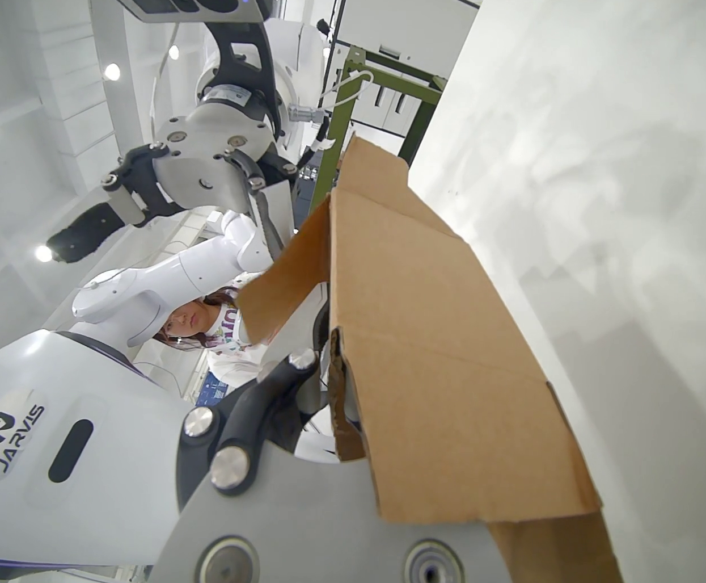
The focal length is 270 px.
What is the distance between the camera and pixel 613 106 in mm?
152

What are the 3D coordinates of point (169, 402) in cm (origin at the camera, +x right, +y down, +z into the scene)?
(-27.8, 16.7, 39.6)

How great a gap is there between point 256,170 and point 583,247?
0.204 metres

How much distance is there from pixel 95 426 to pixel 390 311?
433 millimetres

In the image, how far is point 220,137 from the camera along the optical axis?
15.4 cm

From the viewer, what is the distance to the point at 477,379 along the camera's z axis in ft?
0.251

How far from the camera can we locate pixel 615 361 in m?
0.139

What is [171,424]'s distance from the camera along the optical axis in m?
0.376

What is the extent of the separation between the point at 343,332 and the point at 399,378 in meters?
0.017

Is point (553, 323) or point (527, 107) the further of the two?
point (527, 107)

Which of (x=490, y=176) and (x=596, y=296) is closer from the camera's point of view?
(x=596, y=296)

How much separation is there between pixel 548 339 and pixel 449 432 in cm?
16.5

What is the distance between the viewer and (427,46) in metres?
1.044

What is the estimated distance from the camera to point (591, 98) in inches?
6.59

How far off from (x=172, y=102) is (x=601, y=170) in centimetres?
615.5

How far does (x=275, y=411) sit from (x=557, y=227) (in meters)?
0.218

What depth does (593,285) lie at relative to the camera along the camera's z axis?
158 mm

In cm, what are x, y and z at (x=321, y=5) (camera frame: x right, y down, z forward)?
(-51.8, -479.4, 402.1)

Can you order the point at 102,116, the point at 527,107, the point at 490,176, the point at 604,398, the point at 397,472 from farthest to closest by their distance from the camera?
the point at 102,116 → the point at 490,176 → the point at 527,107 → the point at 604,398 → the point at 397,472

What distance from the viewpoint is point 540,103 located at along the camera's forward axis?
0.213 meters

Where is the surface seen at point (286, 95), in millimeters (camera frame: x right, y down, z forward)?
(-52, -152, 197)

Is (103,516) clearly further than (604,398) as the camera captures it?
Yes

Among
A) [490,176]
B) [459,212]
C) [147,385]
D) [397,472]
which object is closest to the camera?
[397,472]
